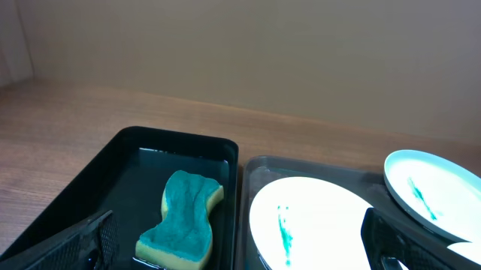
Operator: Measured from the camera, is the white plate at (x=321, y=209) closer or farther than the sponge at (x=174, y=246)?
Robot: farther
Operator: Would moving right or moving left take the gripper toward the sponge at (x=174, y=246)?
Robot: left
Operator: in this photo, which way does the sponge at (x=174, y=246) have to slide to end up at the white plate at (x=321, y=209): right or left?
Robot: right
